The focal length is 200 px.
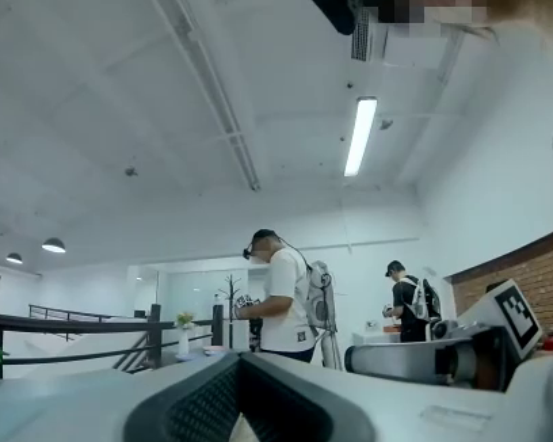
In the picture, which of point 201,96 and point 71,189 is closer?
point 201,96

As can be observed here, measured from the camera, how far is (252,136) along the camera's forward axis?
107.51 inches

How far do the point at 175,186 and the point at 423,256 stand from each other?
4678 mm

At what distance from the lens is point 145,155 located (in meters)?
2.935

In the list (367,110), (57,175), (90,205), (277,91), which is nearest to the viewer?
(367,110)

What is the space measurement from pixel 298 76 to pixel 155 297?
566.9 centimetres

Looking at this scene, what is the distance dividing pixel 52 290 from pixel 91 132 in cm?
505.3

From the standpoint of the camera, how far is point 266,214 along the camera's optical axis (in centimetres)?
366.0

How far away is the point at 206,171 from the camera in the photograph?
3.560 meters

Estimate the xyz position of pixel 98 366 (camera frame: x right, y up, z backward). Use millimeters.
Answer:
(-2291, -1871, -1617)

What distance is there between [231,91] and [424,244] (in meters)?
3.647

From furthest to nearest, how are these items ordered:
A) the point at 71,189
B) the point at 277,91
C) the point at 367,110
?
1. the point at 71,189
2. the point at 277,91
3. the point at 367,110

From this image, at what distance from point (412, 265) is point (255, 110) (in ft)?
10.834

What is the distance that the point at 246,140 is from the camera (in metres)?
2.789

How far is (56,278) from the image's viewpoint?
3.619 metres

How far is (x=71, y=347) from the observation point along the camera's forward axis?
4.640 feet

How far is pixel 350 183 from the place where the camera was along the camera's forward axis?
3.717m

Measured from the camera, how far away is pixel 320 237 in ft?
11.204

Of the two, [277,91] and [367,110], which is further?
[277,91]

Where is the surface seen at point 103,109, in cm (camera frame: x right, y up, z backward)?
(-218.8, 161.9, -203.4)

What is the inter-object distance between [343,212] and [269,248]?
2.422m

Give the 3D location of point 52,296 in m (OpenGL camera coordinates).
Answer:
(-6.285, -1.912, -3.424)
